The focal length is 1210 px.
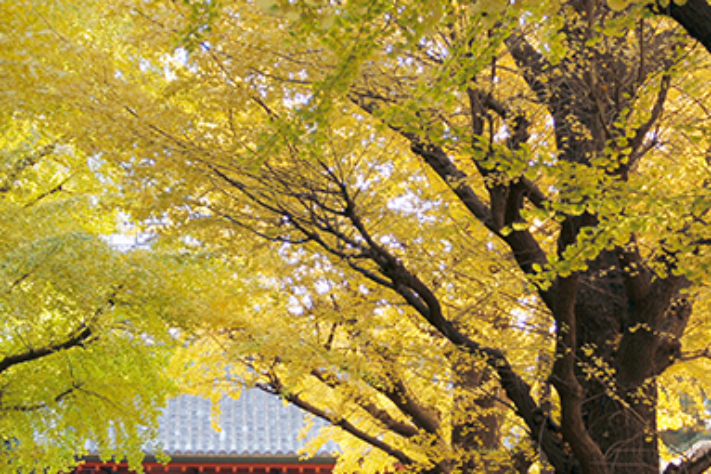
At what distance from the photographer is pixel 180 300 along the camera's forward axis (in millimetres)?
13939

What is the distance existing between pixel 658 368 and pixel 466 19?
155 inches

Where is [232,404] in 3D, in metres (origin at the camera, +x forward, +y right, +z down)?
(30.73, -3.15, 4.29)

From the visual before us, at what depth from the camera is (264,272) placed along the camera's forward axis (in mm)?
13356

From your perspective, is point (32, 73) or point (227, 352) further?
point (227, 352)

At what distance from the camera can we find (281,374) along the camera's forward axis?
13.8 metres

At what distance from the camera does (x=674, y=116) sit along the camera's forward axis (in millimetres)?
10163

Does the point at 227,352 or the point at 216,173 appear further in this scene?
the point at 227,352

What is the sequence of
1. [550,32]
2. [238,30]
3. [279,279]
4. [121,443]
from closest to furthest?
[550,32] → [238,30] → [279,279] → [121,443]

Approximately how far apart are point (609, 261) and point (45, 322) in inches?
335

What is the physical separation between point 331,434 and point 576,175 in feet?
42.7

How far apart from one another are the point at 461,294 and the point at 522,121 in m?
2.42

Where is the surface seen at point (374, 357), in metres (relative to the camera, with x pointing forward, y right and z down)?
(13.44, 0.20, 1.34)

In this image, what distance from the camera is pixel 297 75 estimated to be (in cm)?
937

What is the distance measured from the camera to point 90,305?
13657 millimetres

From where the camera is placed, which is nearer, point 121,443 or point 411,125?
point 411,125

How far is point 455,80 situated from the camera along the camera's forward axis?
7408 millimetres

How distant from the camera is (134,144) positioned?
947 cm

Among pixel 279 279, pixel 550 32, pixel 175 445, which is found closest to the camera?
pixel 550 32

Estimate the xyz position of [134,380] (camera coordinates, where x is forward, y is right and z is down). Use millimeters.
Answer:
(16099, -2986, 1932)

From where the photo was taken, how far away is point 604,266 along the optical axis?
35.4 ft

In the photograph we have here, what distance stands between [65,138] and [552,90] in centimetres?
466

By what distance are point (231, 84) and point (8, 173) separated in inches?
257
